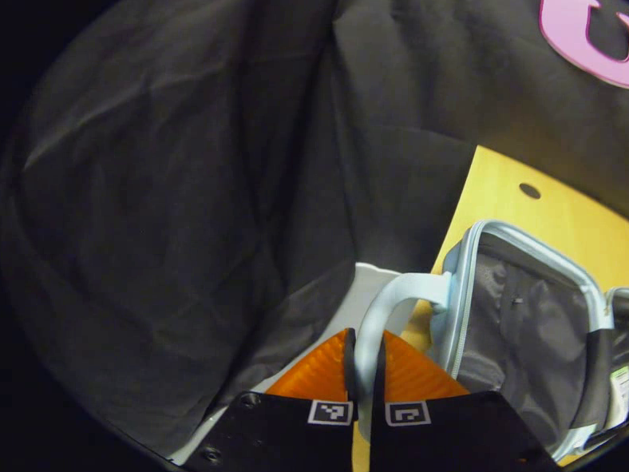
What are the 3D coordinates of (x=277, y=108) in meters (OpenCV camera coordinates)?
(-0.072, -0.234, 0.370)

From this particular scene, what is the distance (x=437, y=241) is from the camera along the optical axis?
812 mm

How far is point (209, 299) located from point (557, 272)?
52.4cm

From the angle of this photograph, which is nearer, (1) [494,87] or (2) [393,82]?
(1) [494,87]

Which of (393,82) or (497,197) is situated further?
(393,82)

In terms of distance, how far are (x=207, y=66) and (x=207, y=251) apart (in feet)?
0.99

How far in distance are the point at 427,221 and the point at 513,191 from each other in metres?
0.38

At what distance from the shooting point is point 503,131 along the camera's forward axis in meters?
0.42

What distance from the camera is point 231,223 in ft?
1.33

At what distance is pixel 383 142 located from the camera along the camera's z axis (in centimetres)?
58.4

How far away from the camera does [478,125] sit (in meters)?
0.45

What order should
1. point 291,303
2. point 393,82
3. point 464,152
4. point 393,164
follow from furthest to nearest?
point 291,303
point 393,164
point 464,152
point 393,82

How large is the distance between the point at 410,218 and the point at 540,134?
491mm

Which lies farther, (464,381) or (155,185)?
(155,185)

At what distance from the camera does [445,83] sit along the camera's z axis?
16.31 inches

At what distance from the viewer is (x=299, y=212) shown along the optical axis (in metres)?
0.60

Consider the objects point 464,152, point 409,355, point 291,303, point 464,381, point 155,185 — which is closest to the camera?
point 409,355

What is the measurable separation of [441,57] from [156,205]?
1.991 ft

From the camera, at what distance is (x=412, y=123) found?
0.52 m

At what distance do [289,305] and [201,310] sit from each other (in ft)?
1.19

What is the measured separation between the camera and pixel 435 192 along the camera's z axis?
0.65 meters

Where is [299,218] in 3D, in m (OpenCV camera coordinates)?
(-0.036, -0.047, 0.614)

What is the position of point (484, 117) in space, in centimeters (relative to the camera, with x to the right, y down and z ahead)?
(36.9, -30.8, 42.2)
